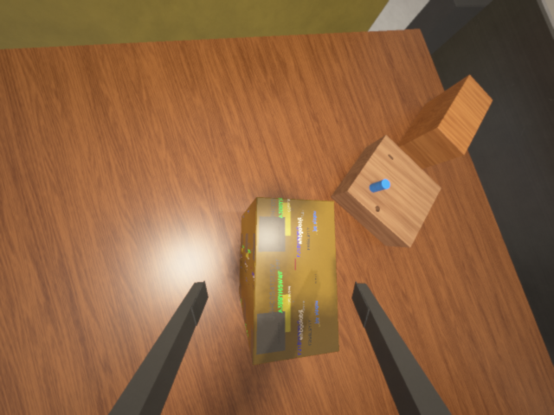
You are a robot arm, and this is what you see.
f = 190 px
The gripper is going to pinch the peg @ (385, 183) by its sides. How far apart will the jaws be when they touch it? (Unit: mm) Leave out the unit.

16

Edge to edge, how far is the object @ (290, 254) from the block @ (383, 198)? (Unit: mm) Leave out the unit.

106

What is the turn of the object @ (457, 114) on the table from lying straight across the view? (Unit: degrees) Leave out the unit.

51

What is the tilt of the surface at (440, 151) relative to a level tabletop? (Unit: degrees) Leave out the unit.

90

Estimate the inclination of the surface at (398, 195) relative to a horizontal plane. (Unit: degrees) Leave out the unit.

0

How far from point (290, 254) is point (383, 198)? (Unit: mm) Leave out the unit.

253

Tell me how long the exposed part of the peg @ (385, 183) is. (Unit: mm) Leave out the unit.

28

